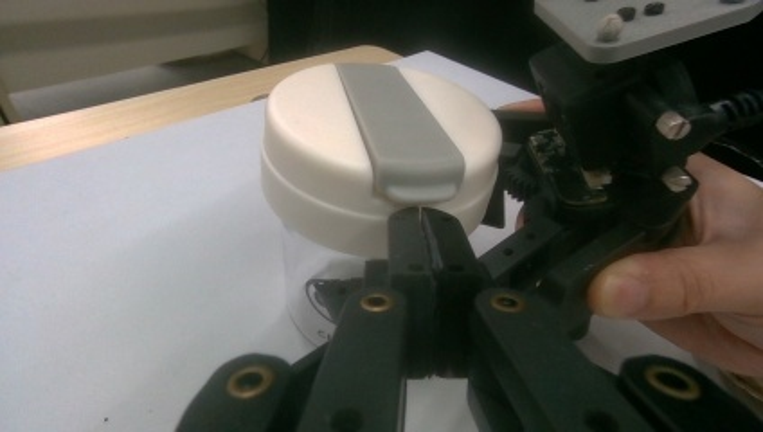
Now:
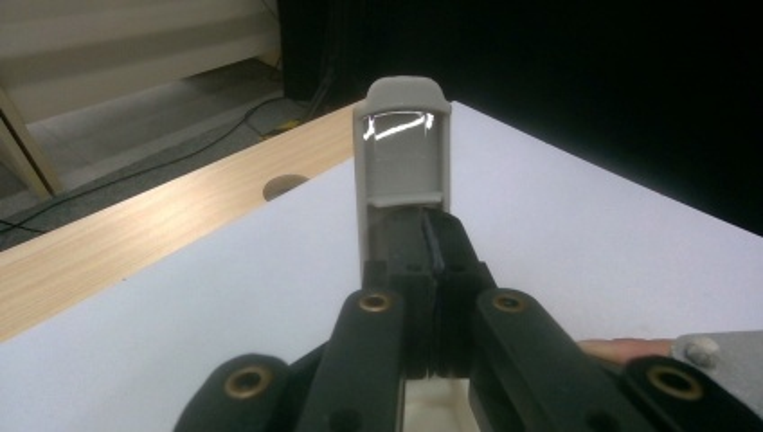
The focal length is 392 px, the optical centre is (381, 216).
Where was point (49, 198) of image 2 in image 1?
hidden
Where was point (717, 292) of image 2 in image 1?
hidden
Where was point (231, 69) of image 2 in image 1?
[216, 62]
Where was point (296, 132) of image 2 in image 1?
[282, 65]
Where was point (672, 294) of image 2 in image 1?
hidden
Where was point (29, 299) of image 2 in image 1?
[38, 157]
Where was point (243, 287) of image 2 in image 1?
[235, 150]
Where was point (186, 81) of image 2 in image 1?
[171, 71]
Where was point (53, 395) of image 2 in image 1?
[67, 203]
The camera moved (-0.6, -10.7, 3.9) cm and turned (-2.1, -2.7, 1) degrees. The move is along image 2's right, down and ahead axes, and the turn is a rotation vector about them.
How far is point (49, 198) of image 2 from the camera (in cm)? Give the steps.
In image 1: hidden, so can't triangulate
Estimated depth ≈ 124.4 cm
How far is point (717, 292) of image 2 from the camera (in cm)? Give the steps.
In image 1: hidden, so can't triangulate
Estimated depth ≈ 29.9 cm
